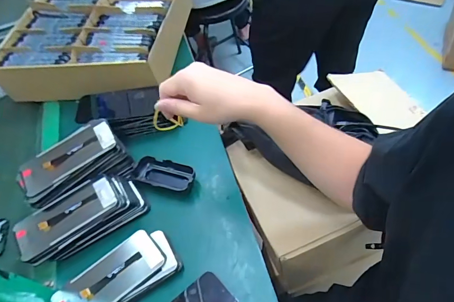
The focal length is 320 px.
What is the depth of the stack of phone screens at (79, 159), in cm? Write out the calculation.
Opposite edges: (23, 192), (117, 137)
Actual size ~ 18.2 cm
Size in pixels = sqrt((117 - 23)**2 + (192 - 137)**2) = 109 px
Distance = focal length * actual size / size in pixels = 320 * 18.2 / 109 = 53.4 cm
